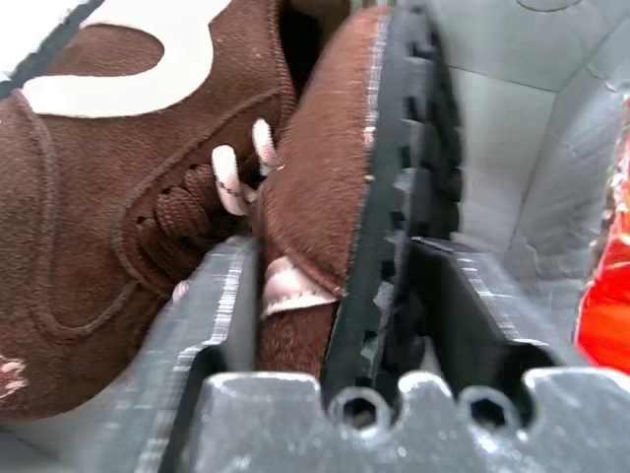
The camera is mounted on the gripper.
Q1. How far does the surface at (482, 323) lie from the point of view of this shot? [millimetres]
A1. around 65 mm

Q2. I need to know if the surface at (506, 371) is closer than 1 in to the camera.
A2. no

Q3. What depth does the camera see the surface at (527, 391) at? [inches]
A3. around 2.1 in

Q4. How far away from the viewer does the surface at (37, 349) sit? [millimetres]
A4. around 98 mm

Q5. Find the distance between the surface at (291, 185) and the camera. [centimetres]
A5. around 9.0 cm

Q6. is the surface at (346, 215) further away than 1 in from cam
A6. yes

